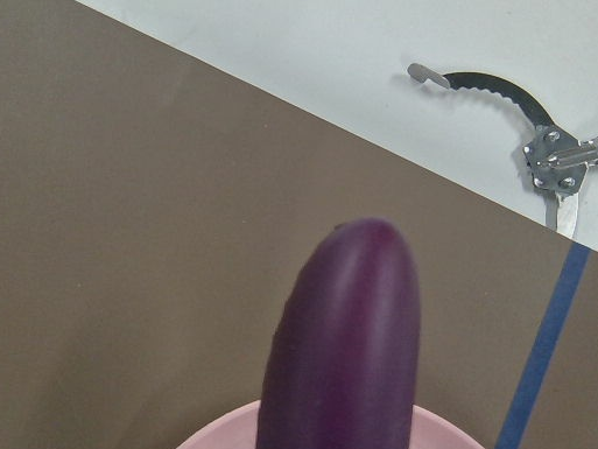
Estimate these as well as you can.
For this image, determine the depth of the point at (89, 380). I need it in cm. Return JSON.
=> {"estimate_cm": 25.7}
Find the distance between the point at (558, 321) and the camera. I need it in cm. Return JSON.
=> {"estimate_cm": 27.9}
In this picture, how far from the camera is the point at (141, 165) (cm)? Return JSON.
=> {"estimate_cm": 28.7}
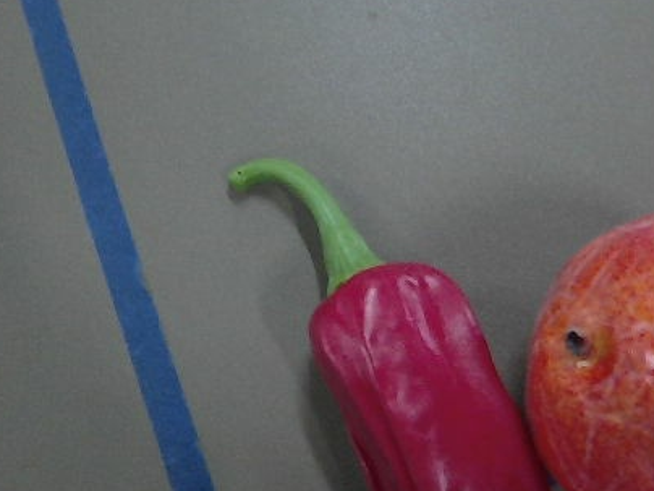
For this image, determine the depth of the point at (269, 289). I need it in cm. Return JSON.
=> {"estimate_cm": 20.8}
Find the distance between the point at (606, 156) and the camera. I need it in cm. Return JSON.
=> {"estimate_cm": 21.5}
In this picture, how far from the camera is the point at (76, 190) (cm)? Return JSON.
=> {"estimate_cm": 21.4}
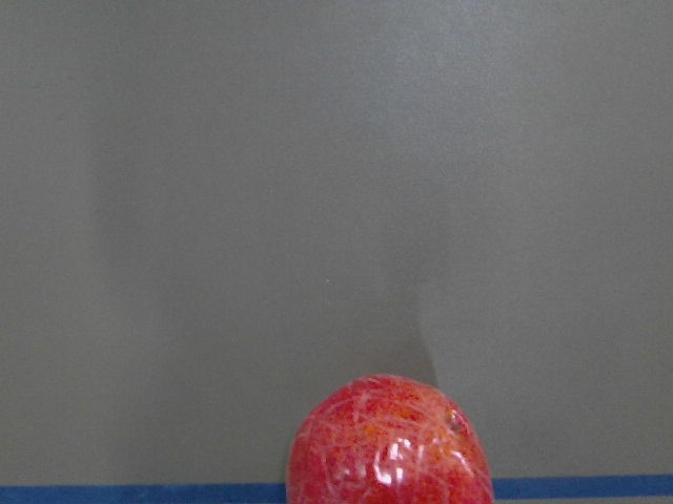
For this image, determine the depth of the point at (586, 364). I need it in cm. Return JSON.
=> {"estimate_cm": 22.9}
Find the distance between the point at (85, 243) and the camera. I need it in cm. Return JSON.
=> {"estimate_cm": 24.5}
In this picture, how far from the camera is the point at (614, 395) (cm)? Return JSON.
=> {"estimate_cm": 22.8}
